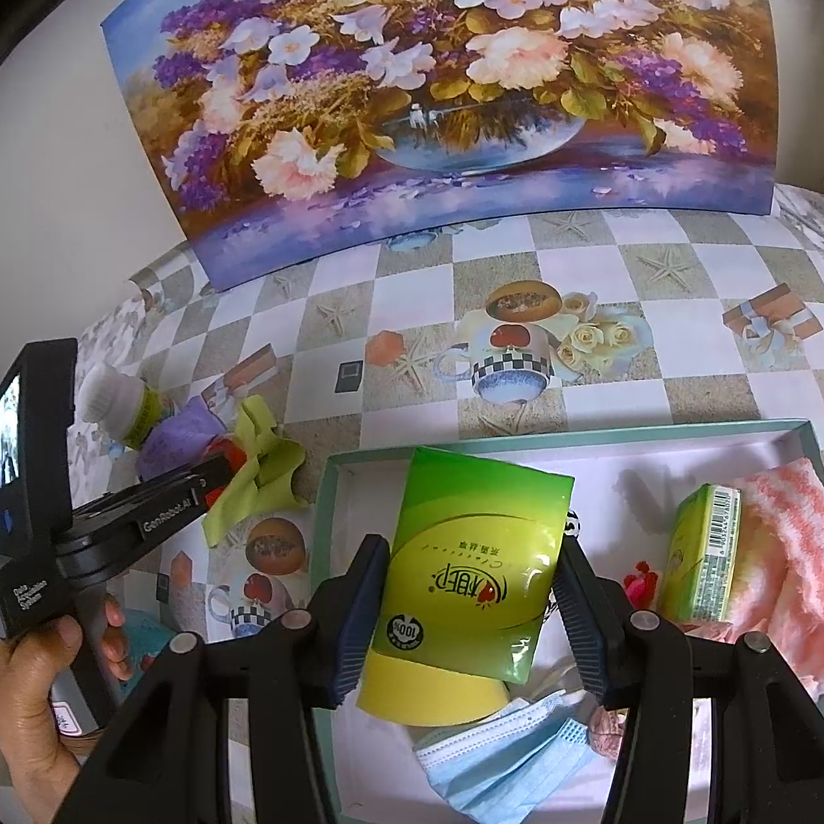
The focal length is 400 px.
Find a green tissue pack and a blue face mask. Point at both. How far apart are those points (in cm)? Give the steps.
Green tissue pack: pixel (478, 538), depth ≈ 10.4 cm
Blue face mask: pixel (496, 769), depth ≈ 15.1 cm
Offset in the image plane ≈ 14.4 cm
Depth offset = 15.1 - 10.4 = 4.7 cm
Distance = sqrt(offset in the image plane^2 + depth offset^2) = sqrt(14.4^2 + 4.7^2) = 15.1 cm
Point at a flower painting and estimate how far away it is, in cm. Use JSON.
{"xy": [305, 121], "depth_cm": 23.1}
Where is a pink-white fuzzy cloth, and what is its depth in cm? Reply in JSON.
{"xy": [776, 591], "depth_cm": 13.5}
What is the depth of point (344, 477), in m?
0.233
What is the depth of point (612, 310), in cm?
25.3
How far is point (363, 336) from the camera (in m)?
0.288
